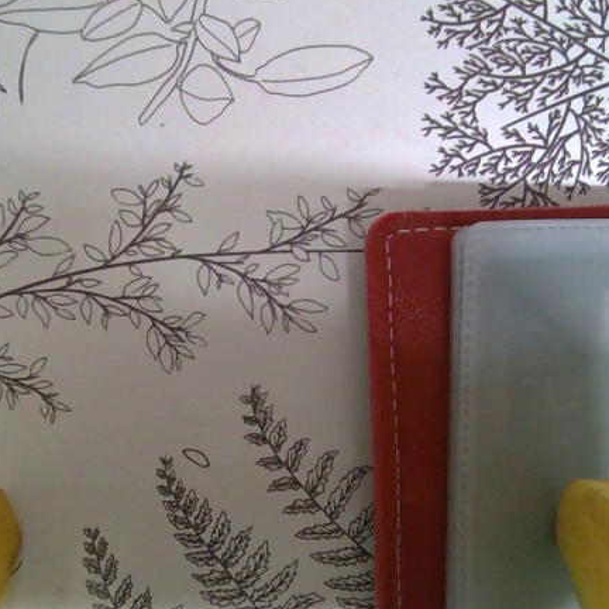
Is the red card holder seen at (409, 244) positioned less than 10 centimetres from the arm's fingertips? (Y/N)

Y

